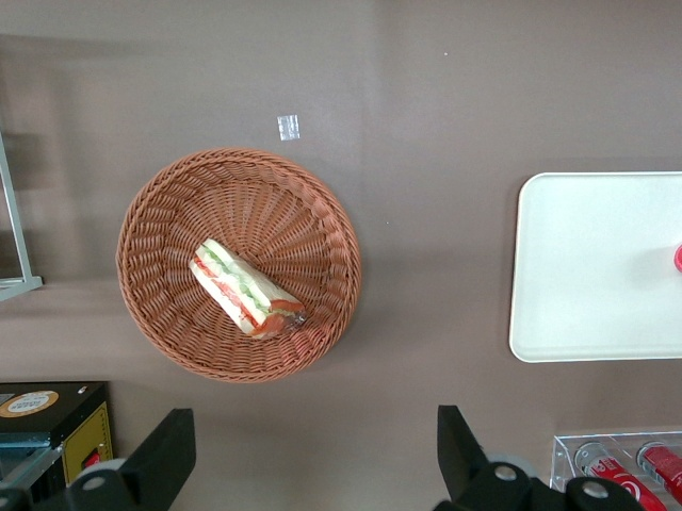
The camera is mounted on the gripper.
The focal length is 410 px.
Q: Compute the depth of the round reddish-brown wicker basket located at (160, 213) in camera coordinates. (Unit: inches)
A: 20.1 in
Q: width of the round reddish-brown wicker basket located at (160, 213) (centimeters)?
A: 29.5 cm
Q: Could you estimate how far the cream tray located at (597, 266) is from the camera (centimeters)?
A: 56.6 cm
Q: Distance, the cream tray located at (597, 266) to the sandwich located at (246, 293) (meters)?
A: 0.470 m
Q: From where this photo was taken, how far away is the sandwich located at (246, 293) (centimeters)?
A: 45.6 cm
